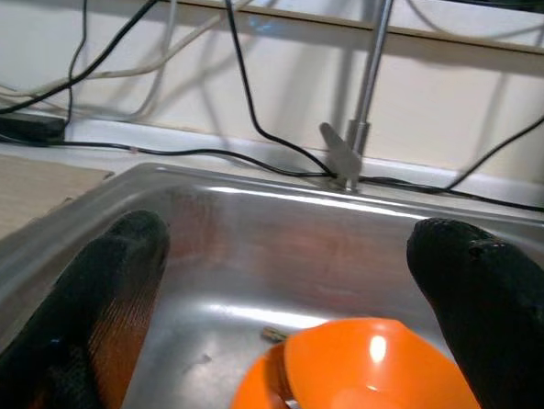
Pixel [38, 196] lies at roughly 31.7 centimeters from the camera.
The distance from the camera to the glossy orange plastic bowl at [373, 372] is 39.6 centimeters.
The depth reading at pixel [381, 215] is 44.6 centimeters.
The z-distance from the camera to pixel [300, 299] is 48.0 centimeters.
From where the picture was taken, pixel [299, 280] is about 47.4 centimeters away.
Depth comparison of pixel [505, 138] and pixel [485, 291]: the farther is pixel [505, 138].
